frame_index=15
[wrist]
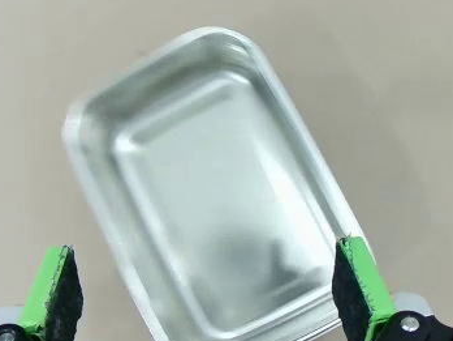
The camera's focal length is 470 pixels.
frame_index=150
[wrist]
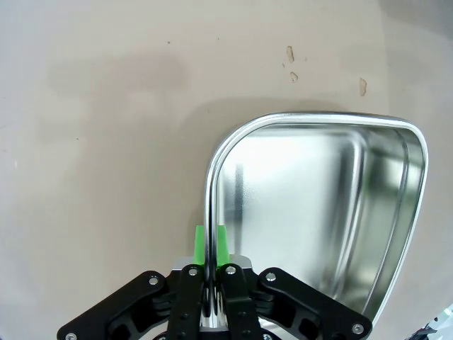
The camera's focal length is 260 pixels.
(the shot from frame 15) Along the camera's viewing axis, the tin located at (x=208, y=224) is 31.9 centimetres out.
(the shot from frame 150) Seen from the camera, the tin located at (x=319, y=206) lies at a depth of 16.7 centimetres.
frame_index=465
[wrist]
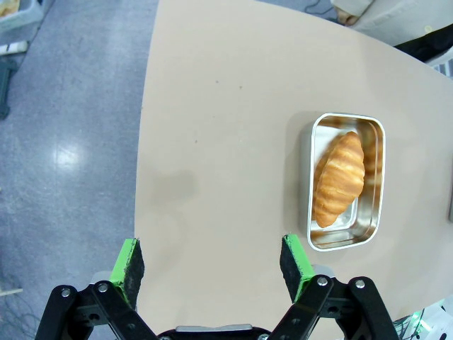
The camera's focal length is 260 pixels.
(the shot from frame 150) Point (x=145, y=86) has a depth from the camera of 13.1 centimetres.
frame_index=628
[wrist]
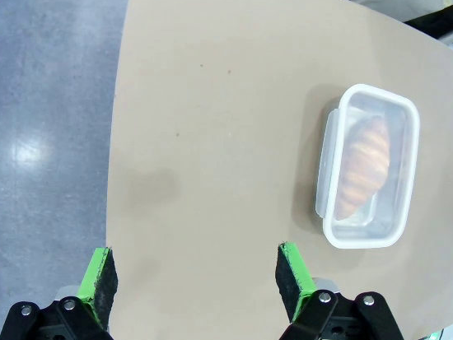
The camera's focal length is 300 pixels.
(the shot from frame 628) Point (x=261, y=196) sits 36.7 centimetres from the camera.
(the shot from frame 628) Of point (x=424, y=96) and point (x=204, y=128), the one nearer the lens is point (x=204, y=128).
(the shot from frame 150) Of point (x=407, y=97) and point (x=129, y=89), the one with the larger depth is point (x=407, y=97).
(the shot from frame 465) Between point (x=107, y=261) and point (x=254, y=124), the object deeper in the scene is point (x=107, y=261).
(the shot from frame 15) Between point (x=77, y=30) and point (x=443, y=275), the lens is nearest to point (x=443, y=275).
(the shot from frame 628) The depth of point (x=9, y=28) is 100.5 centimetres.
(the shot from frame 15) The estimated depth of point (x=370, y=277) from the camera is 11.8 centimetres.
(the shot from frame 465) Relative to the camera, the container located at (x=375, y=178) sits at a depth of 36.3 centimetres.
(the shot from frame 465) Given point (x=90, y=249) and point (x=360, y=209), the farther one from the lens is point (x=90, y=249).
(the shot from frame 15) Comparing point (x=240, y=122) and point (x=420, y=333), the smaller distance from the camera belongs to point (x=420, y=333).
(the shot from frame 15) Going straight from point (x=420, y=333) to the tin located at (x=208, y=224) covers 23.1 centimetres.
